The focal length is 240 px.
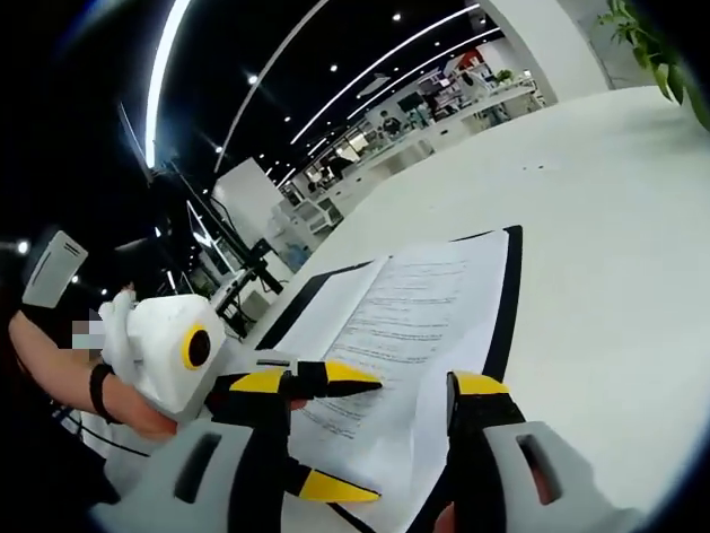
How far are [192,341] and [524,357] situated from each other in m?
0.206

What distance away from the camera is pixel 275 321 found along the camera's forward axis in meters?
0.523

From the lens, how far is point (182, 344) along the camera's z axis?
9.7 centimetres

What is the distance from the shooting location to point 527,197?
252 millimetres

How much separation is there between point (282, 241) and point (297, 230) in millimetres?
700

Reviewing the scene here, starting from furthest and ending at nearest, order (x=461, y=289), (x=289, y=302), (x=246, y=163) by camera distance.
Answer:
(x=246, y=163)
(x=289, y=302)
(x=461, y=289)

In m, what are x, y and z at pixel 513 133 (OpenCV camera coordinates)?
(0.442, -0.382, 0.491)

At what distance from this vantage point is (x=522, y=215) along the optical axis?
23.5cm

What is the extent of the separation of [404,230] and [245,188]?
4.675m

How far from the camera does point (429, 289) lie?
0.803ft

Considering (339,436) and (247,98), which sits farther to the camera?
(247,98)

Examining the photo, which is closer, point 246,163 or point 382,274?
point 382,274

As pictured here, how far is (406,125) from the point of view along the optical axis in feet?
15.465

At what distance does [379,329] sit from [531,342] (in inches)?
6.05

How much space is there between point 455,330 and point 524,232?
0.142 metres

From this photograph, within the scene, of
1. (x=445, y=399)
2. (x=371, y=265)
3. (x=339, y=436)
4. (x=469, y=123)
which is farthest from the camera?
(x=469, y=123)

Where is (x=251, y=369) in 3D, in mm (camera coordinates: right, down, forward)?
(-80, 78, 158)

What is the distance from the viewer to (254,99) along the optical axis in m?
3.128

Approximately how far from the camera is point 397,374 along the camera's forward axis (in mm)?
181

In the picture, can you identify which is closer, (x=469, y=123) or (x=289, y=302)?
(x=289, y=302)

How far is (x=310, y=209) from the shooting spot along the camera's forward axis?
336.4 centimetres

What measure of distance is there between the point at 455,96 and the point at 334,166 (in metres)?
2.867

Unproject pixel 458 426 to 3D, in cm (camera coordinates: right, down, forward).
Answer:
(3.9, 6.0, 6.9)
